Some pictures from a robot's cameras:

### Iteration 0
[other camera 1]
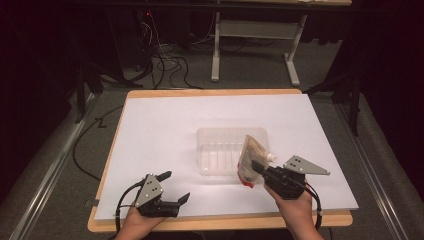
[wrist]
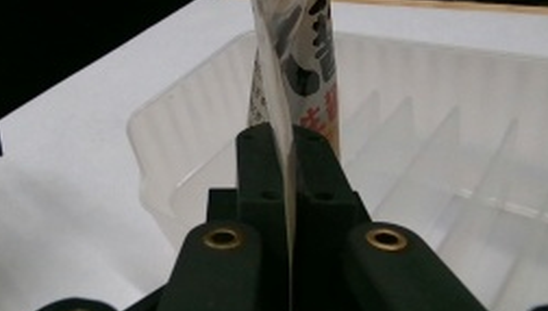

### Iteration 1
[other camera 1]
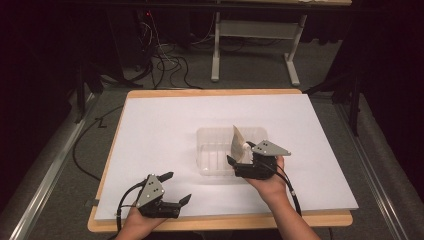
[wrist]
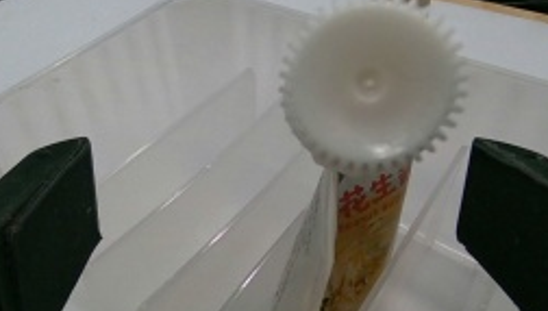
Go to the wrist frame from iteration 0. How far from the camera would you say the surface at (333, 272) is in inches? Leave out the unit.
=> 3.2
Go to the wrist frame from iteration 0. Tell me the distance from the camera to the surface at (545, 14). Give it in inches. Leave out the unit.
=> 17.4
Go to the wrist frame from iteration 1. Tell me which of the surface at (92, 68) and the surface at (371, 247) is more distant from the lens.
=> surface at (92, 68)
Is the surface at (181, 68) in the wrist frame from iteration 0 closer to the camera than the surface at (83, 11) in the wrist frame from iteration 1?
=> no
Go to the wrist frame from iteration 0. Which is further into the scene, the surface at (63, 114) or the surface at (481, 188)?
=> surface at (63, 114)
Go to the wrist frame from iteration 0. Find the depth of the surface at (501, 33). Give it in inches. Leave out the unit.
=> 16.8
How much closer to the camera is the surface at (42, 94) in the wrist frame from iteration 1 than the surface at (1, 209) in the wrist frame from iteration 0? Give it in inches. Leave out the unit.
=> 7.1
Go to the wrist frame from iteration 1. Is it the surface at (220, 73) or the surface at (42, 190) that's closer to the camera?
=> surface at (42, 190)
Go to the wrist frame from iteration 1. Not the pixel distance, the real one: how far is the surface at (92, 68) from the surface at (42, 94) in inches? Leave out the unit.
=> 1.0
